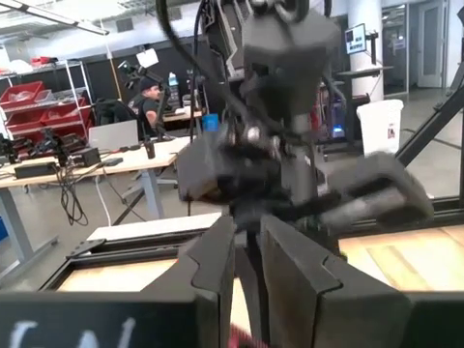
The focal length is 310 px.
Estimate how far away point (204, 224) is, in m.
0.661
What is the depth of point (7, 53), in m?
4.391
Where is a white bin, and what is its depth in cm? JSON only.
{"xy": [379, 114], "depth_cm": 332.8}
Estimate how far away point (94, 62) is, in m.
4.421
